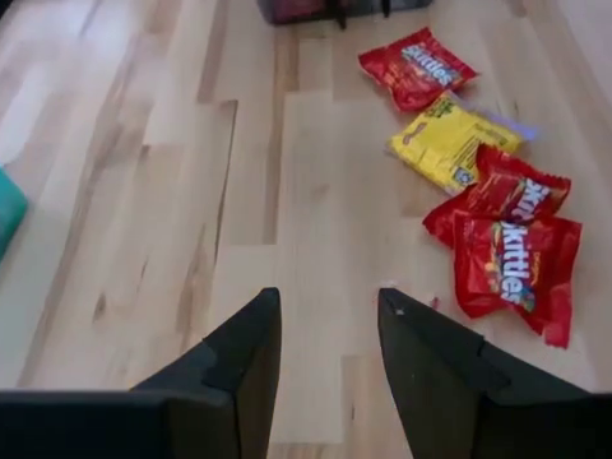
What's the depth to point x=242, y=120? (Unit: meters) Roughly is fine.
It's 0.37 meters away.

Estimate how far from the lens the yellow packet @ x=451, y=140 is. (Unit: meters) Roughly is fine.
Around 0.29 meters.

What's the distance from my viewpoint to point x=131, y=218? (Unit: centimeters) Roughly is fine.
33 centimeters or so.

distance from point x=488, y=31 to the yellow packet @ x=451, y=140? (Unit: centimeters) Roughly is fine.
Straight line: 15 centimeters.

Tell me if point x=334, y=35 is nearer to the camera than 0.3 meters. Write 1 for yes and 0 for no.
0

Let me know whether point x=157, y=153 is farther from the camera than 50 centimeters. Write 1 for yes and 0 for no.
0

